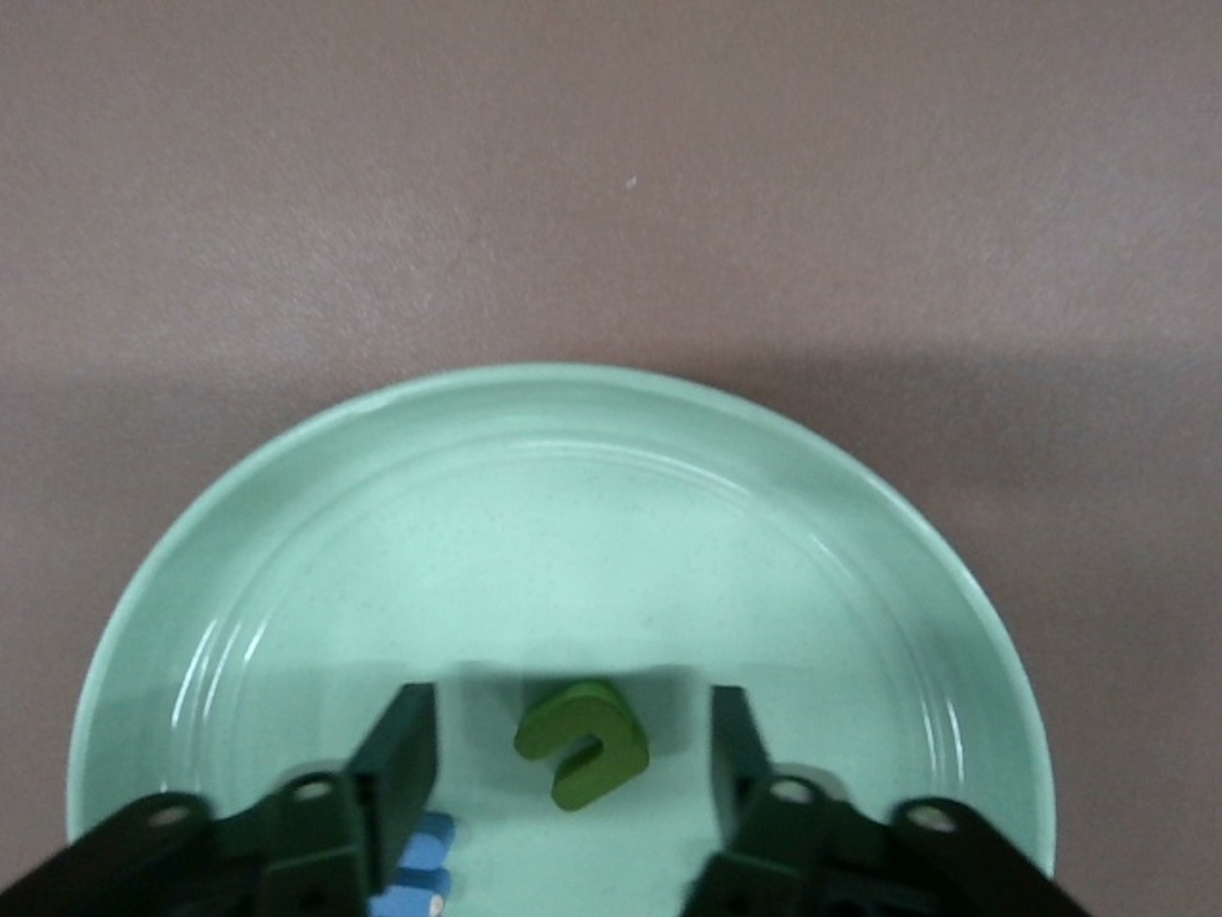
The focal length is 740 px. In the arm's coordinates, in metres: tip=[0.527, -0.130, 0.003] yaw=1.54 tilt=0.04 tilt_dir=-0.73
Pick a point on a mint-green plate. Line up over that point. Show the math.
Mint-green plate: at (573, 516)
Spot straight below the gripper: (570, 746)
Error right in the image: about 0.001 m
Error up in the image: about 0.052 m
Image right, in the arm's axes = (cos(yaw), sin(yaw)) = (cos(1.54), sin(1.54)) = (0.031, 1.000)
Image up, in the arm's axes = (-sin(yaw), cos(yaw)) = (-1.000, 0.031)
Move = error right * image right + error up * image up = 0.001 * (0.031, 1.000) + 0.052 * (-1.000, 0.031) = (-0.052, 0.003) m
Goal = tip + move = (0.527, -0.130) + (-0.052, 0.003) = (0.475, -0.127) m
Distance to move = sqrt((-0.052)^2 + 0.003^2) = 0.052 m
Lined up to begin with (within 0.02 m)? 0.052 >= 0.02, so no
